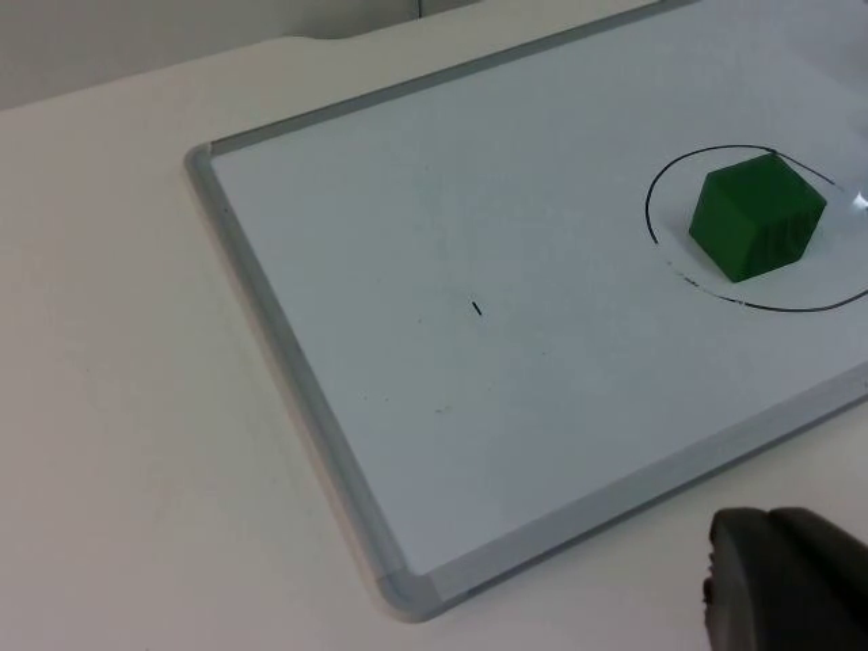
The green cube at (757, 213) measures 3.0 inches across.
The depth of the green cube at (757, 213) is 18.6 inches.
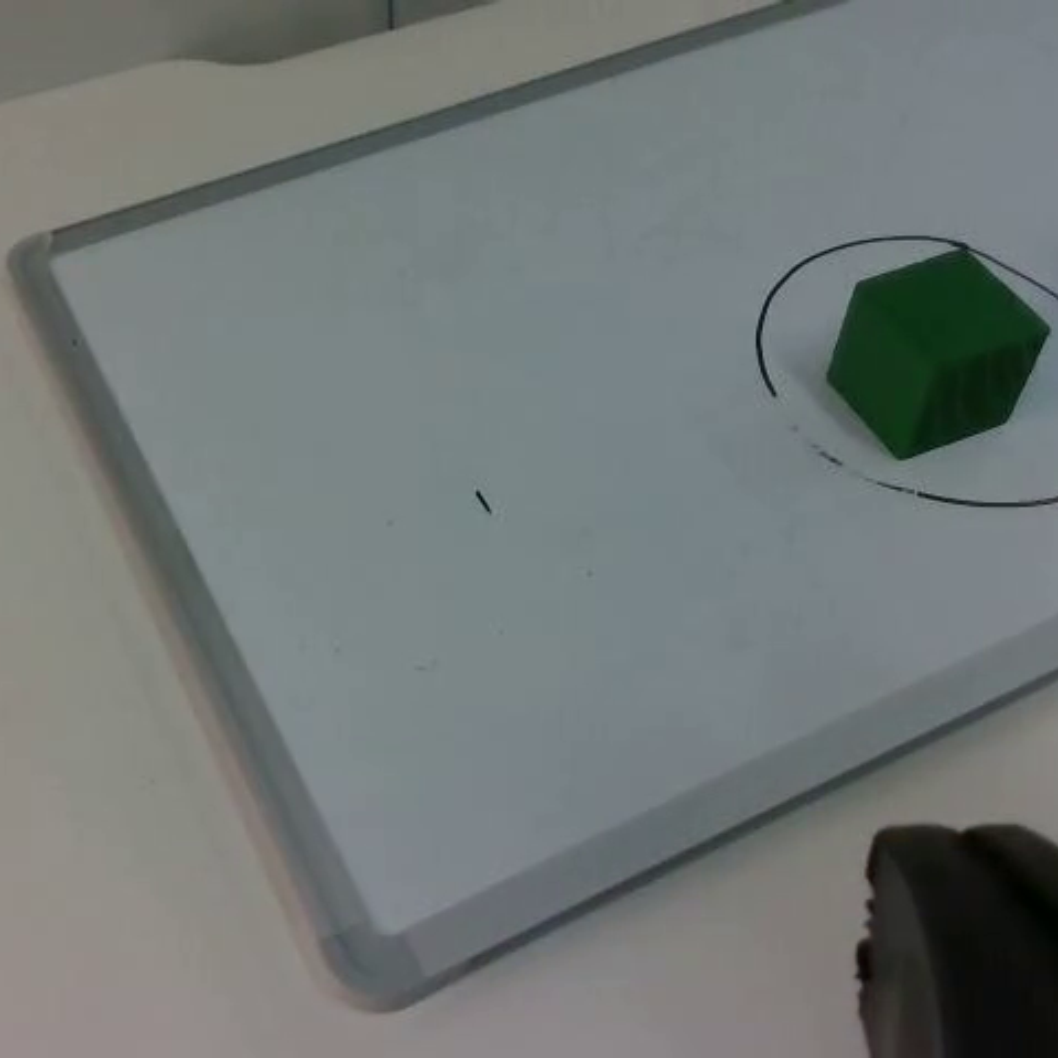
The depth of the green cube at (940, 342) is 18.7 inches.
